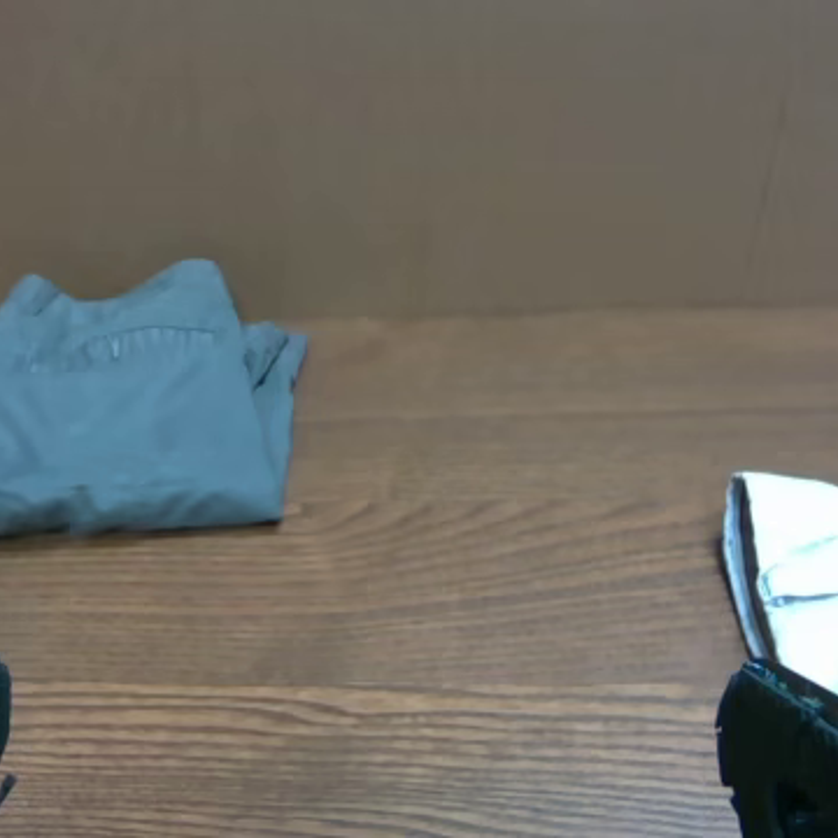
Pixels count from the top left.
What distance lies between the fabric at (84, 417) and the tips of the gripper?
1: 19 centimetres
2: 38 centimetres
3: 10 centimetres
Answer: 2
